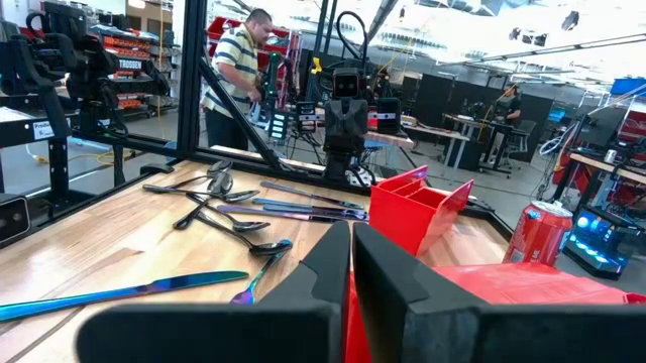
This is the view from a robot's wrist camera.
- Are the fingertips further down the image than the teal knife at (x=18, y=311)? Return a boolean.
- False
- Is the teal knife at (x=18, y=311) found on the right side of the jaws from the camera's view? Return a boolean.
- False
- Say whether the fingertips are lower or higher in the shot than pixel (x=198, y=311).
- Higher
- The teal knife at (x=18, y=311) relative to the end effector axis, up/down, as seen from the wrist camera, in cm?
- Down: 15.3 cm
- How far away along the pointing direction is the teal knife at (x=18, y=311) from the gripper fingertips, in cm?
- Approx. 13.1 cm
